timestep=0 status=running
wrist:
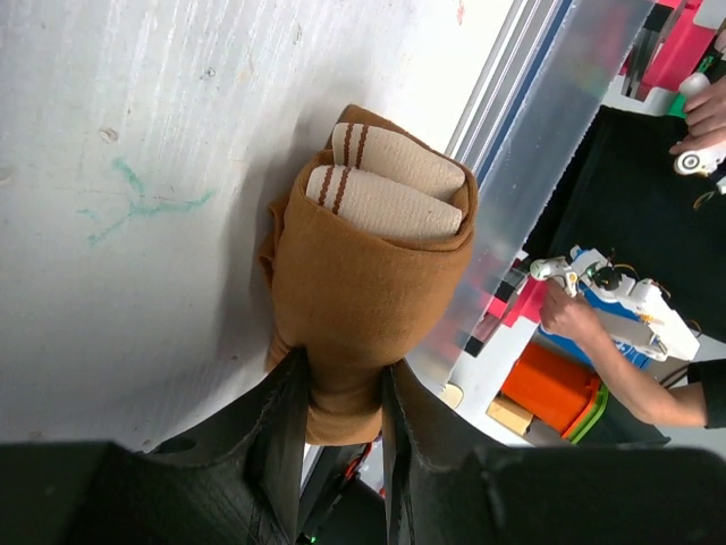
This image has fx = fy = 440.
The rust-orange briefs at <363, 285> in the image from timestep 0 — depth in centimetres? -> 10.2 cm.
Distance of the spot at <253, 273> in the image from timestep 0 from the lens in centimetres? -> 12.1 cm.
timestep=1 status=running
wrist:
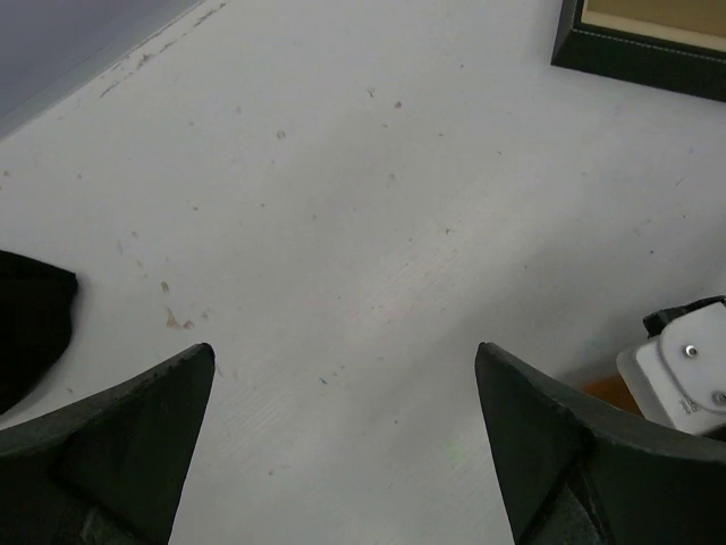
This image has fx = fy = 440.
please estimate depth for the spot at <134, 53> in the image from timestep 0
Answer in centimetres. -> 6.5 cm.
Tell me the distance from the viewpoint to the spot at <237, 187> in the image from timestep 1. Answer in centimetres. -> 37.9 cm.
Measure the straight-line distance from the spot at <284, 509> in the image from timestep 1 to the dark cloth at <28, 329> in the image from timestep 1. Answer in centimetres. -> 23.8 cm.
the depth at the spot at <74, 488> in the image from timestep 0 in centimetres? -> 3.1 cm.
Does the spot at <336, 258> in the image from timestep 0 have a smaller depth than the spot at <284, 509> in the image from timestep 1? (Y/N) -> Y.
